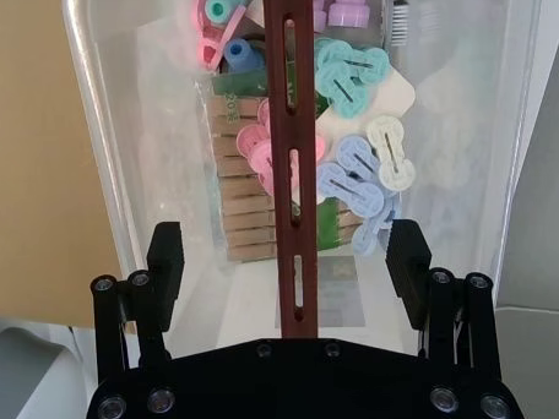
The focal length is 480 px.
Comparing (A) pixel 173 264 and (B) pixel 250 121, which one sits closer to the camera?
(A) pixel 173 264

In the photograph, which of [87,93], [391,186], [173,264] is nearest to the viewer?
[173,264]

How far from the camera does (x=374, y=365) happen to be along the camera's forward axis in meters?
0.12

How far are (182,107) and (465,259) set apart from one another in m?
0.27

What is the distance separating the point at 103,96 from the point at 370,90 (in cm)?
17.7

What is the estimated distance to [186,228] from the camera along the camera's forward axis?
16.73 inches

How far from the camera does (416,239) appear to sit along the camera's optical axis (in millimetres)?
171

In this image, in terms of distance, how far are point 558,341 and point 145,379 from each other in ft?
4.28

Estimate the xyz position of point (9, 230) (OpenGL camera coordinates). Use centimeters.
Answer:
(-27.7, -2.2, -47.7)

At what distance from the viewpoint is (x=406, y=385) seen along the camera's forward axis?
0.12 meters

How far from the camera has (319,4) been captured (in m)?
0.31

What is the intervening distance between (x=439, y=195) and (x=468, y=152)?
0.04 m

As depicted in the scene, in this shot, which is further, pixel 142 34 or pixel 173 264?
pixel 142 34

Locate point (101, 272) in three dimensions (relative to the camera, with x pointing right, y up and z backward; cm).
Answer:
(-18.7, -6.6, -49.7)

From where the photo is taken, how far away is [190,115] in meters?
0.37

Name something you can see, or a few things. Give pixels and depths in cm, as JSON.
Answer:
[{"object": "basket", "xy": [157, 137], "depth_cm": 37.9}]

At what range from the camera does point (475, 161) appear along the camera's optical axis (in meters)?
0.38

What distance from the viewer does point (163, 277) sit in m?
0.16
